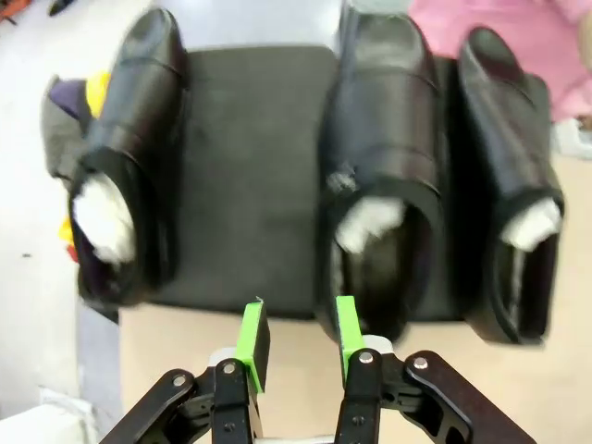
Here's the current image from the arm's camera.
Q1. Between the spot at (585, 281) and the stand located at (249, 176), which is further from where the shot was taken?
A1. spot at (585, 281)

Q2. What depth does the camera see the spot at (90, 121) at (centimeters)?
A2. 60.3

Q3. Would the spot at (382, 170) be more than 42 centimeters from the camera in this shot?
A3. No

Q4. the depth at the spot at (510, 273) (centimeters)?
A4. 23.9

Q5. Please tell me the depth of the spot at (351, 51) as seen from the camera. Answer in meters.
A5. 0.241

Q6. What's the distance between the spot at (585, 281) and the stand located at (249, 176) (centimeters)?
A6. 45.0

